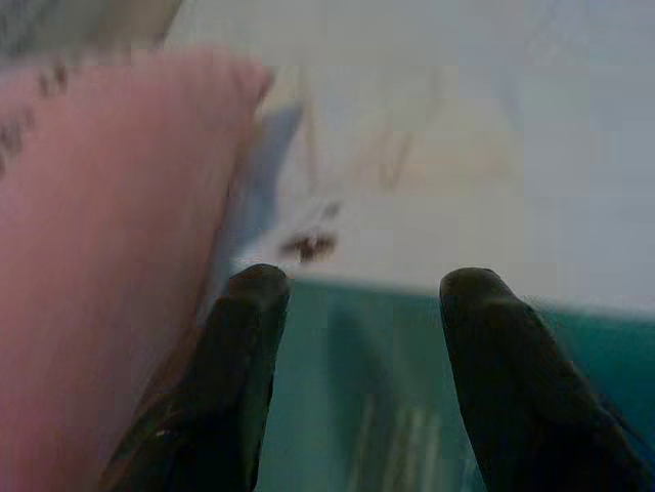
Depth reading at the surface at x=48, y=285 (millimeters)? No need to be exact.
Answer:
158 millimetres
Compute the depth of the surface at x=51, y=321 in camera coordinates. Report lengths in millimeters. No need to be exact.
Answer:
153 millimetres
How far is the surface at x=457, y=343 from where the picture was taken (millimeters)? No need to be exact.
Answer:
91 millimetres
Length of the straight line joining the surface at x=505, y=211 and the surface at x=48, y=285 (millimeters)? No need to be exact.
Answer:
179 millimetres
Between the surface at x=365, y=322 and the surface at x=353, y=475, which is further from where the shot was taken?
Answer:
the surface at x=365, y=322
From where this photo was taken, how far away is the surface at x=505, y=211 (millimeters)? No need to be exact.
Answer:
168 millimetres
